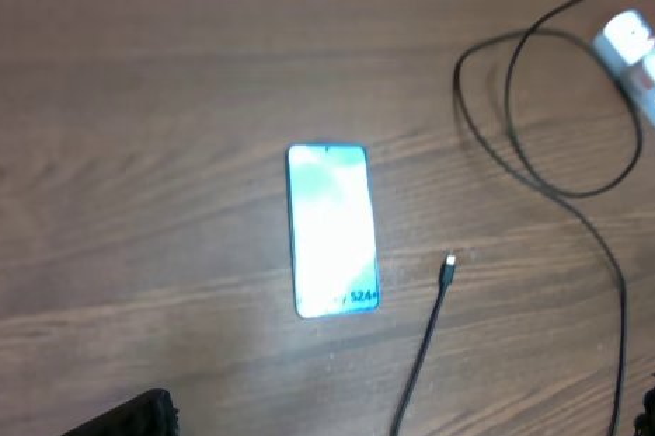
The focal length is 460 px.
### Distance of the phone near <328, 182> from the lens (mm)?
424 mm

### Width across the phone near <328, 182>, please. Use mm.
76 mm

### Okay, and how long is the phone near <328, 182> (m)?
0.158 m

